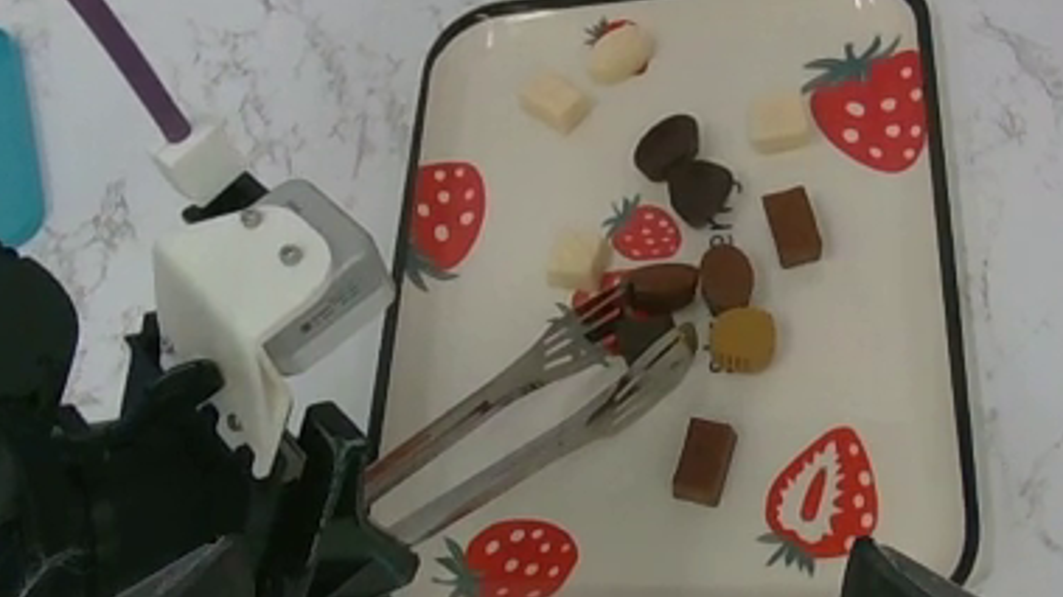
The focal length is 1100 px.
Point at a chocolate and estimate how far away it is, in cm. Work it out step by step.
Pixel: (711, 444)
Opposite edges: (693, 501), (715, 423)
Apparent span = √((715 − 693)² + (501 − 423)²) = 81 px
Real span ≈ 3.6 cm
Depth = focal length × real span / apparent span = 1100 × 3.6 / 81 = 48.9 cm
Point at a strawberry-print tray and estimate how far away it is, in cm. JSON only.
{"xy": [854, 424], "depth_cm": 47.6}
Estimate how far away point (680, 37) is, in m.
0.586
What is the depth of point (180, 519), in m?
0.318
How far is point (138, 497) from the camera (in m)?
0.308
